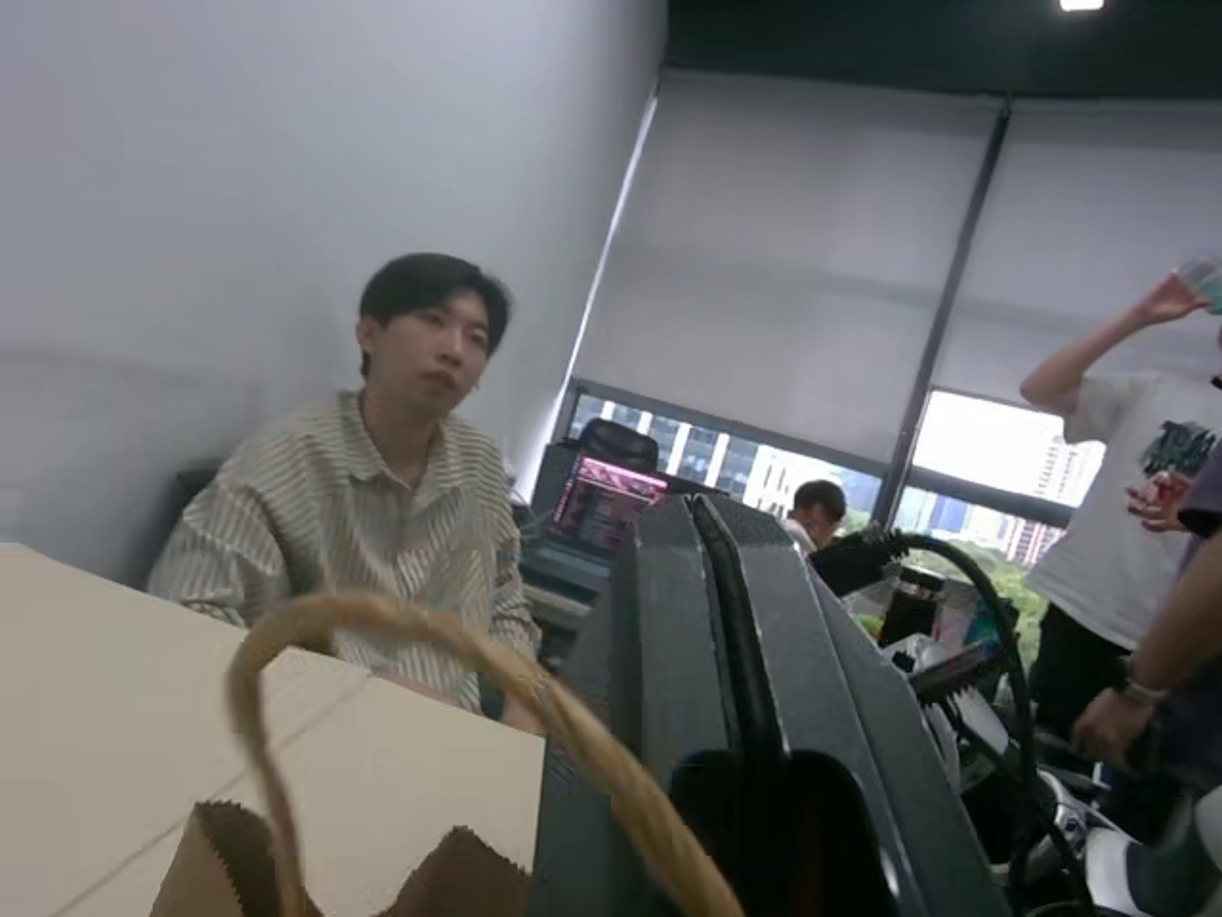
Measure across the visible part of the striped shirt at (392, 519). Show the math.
Real size ≈ 45.2 cm
Opposite edges: (196, 500), (515, 531)
Size in pixels = √((515 - 196)² + (531 - 500)²) = 321 px
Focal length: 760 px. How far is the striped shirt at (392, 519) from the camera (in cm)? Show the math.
Depth = focal length · real size / size in pixels = 760 · 45.2 / 321 = 107.0 cm
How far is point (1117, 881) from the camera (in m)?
0.34
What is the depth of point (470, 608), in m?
1.11
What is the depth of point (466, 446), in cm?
112.7
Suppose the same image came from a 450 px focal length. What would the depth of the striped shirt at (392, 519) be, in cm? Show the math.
Depth = focal length · real size / size in pixels = 450 · 45.2 / 321 = 63.4 cm
